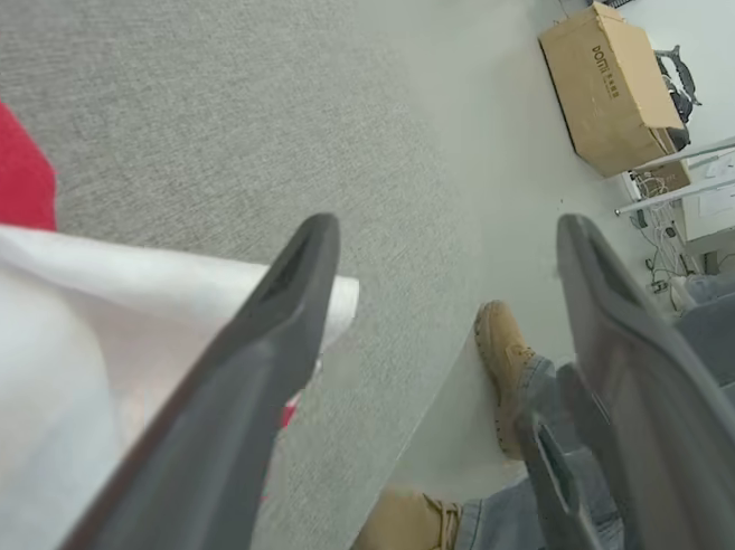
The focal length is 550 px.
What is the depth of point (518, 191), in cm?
162.8
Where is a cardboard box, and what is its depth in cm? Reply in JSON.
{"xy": [611, 91], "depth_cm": 207.0}
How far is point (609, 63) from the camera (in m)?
2.102
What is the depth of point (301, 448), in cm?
21.8
